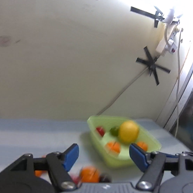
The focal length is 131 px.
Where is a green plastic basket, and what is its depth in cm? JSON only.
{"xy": [153, 143], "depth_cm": 36.2}
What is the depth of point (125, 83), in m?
0.471
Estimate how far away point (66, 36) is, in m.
0.281
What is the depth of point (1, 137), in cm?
24.2
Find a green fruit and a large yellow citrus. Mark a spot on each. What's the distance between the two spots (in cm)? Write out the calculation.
Green fruit: at (114, 131), depth ≈ 41.0 cm
Large yellow citrus: at (128, 132), depth ≈ 37.5 cm
Difference in the image plane ≈ 4.1 cm
Depth difference = 41.0 - 37.5 = 3.5 cm
Distance = sqrt(difference in the image plane^2 + depth difference^2) = sqrt(4.1^2 + 3.5^2) = 5.4 cm
